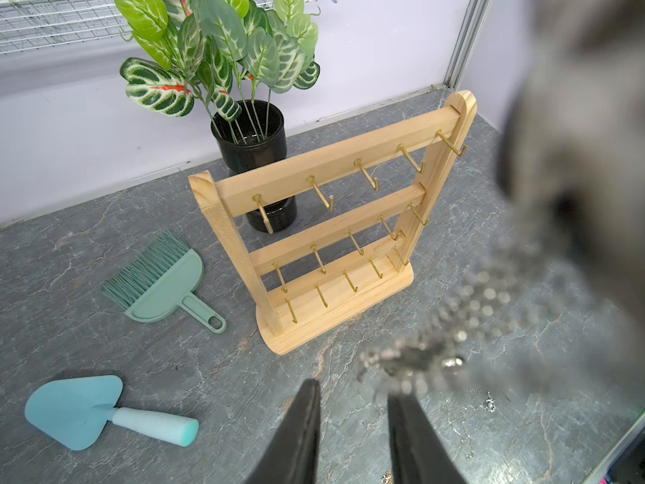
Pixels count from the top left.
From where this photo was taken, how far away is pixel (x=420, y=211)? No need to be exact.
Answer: 32 cm
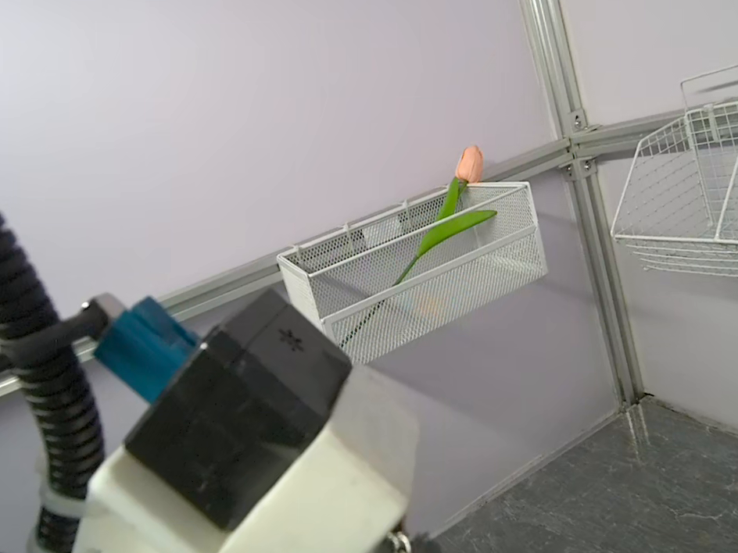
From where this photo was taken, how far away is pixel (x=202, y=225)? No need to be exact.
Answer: 60 cm
